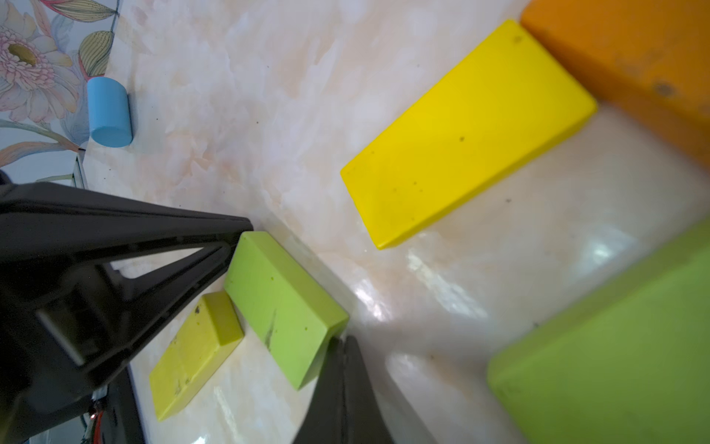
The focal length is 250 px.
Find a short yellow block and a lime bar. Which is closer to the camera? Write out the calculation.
Short yellow block: at (506, 104), depth ≈ 6.2 cm
Lime bar: at (287, 307), depth ≈ 9.7 cm
Comparison: 6.2 < 9.7
Answer: short yellow block
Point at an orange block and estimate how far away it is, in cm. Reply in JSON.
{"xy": [632, 48], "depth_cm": 5.0}
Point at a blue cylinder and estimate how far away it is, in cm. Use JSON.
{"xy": [107, 96], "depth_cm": 23.3}
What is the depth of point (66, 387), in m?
0.081
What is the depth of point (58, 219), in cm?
7.5
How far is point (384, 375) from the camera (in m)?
0.090
